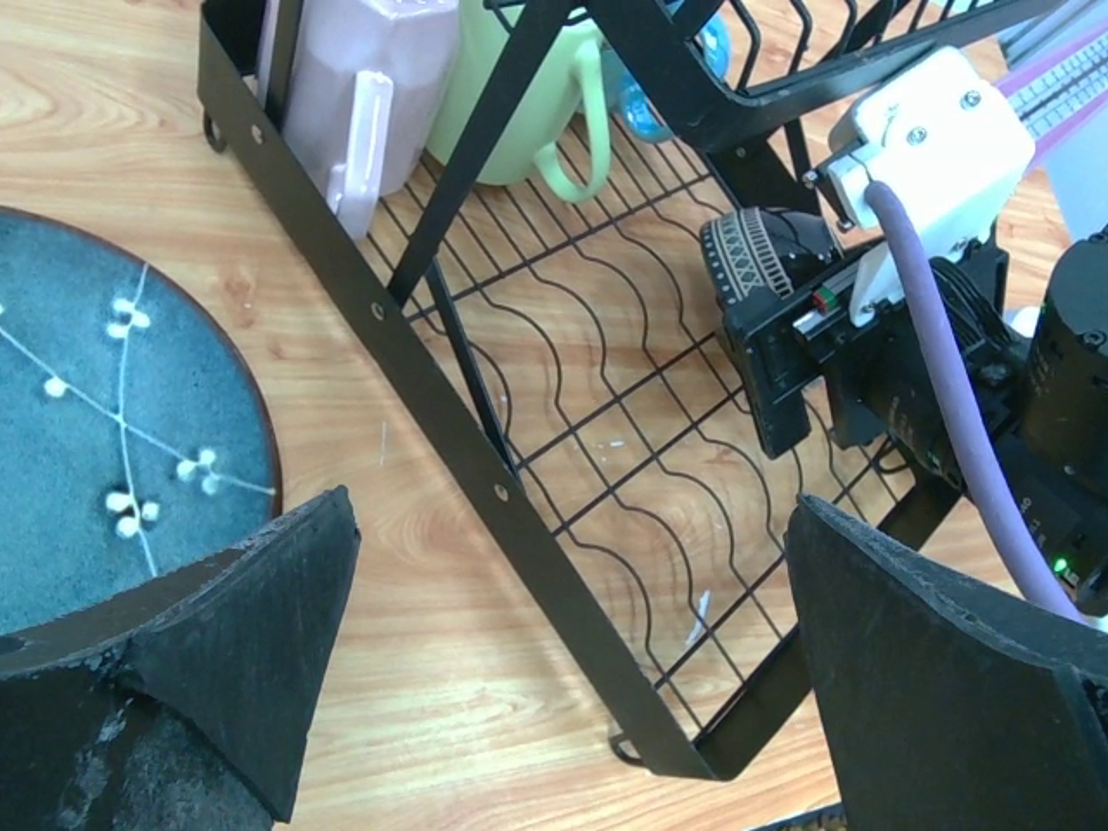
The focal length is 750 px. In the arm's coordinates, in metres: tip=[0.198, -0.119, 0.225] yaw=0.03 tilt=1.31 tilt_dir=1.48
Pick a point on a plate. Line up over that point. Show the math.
Plate: pixel (21, 433)
Where the gripper would land: (358, 633)
Offset right in the image ~ -0.134 m
Offset up in the image ~ 0.055 m
Image right, in the arm's axes = (cos(yaw), sin(yaw)) = (cos(0.03), sin(0.03)) = (1.000, 0.030)
Image up, in the arm's axes = (-sin(yaw), cos(yaw)) = (-0.030, 1.000)
Move = offset right * image right + offset up * image up = -0.134 * (1.000, 0.030) + 0.055 * (-0.030, 1.000) = (-0.136, 0.051) m
Goal = tip + move = (0.198, -0.119) + (-0.136, 0.051) = (0.062, -0.068) m
Distance to move = sqrt((-0.136)**2 + 0.051**2) = 0.145 m
Lined up to begin with (within 0.02 m)? 0.145 >= 0.02, so no
